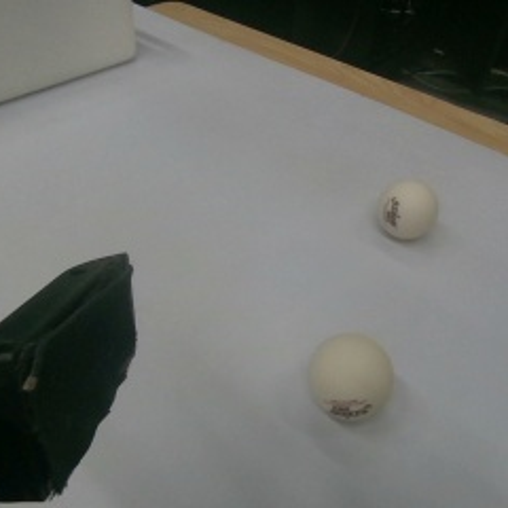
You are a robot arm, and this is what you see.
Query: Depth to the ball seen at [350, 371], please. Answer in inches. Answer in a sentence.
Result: From the lens, the ball seen at [350, 371] is about 8in away.
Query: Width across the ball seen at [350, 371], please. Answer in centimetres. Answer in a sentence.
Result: Measured across, the ball seen at [350, 371] comes to 4cm.
